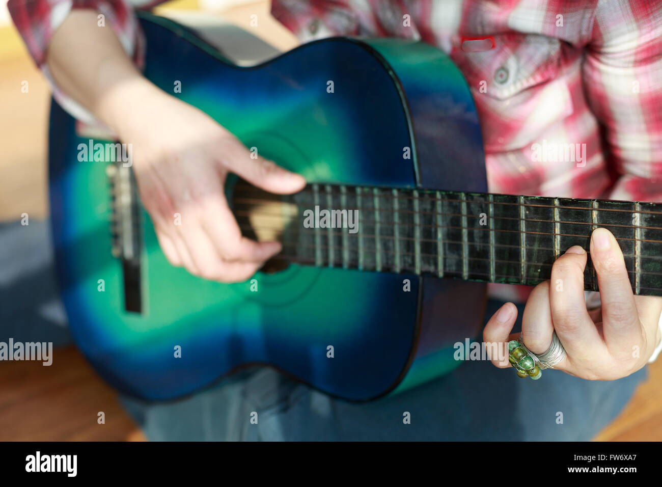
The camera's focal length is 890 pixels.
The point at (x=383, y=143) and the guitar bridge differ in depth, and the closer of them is the point at (x=383, y=143).
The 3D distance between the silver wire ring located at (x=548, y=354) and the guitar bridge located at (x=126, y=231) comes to 445 mm.
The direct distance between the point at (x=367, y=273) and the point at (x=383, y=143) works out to 105 mm.
